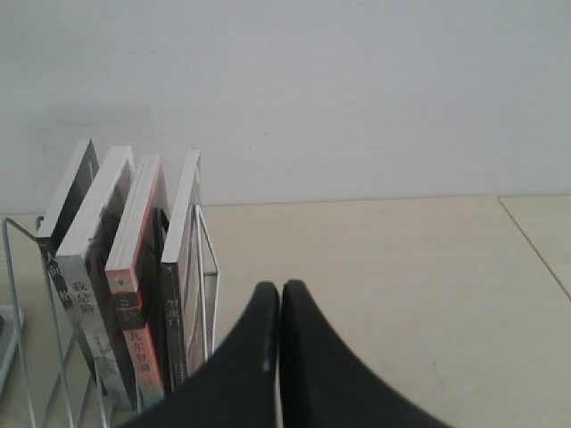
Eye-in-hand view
<question>What's farther from the viewpoint: the surface at [303, 147] or the surface at [55, 342]?</question>
<answer>The surface at [303, 147].</answer>
<question>Range to the surface at [240, 235]?</question>
<answer>About 62.7cm.</answer>
<question>What's the range from the camera to the surface at [138, 221]?</question>
<answer>About 33.0cm.</answer>
<question>Is the surface at [134, 21] nearer the camera than the surface at [539, 152], or is it the reverse?</question>
<answer>The surface at [134, 21].</answer>
<question>Check whether the distance from the camera to the surface at [442, 67] is below 130cm. Return a boolean.</question>
<answer>True</answer>
